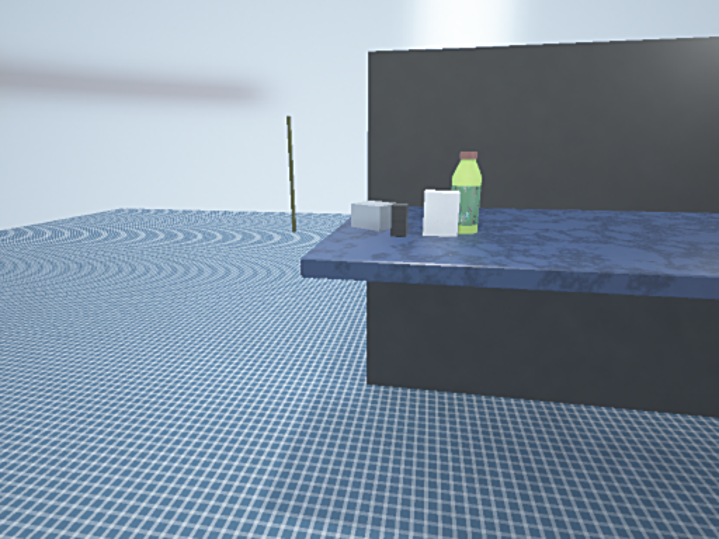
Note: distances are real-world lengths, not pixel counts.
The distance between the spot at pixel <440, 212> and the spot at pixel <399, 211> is 7 cm.
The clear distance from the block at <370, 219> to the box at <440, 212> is 7 cm.
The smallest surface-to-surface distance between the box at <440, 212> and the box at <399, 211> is 3 cm.
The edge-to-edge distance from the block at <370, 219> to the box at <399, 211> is 4 cm.
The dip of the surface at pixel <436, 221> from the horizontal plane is 90 degrees.
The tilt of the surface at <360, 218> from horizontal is 90 degrees.
